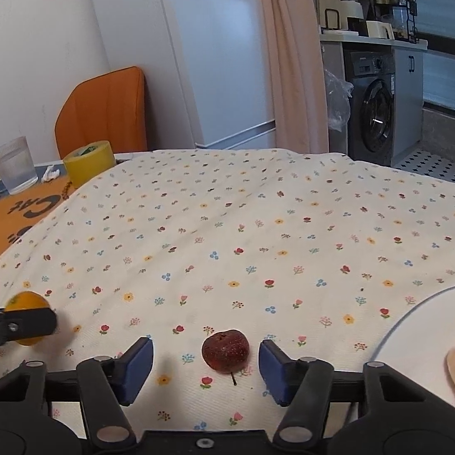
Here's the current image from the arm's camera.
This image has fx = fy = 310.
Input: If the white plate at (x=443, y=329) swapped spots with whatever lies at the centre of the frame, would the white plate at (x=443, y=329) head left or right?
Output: left
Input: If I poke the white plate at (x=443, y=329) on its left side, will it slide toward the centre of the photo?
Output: no
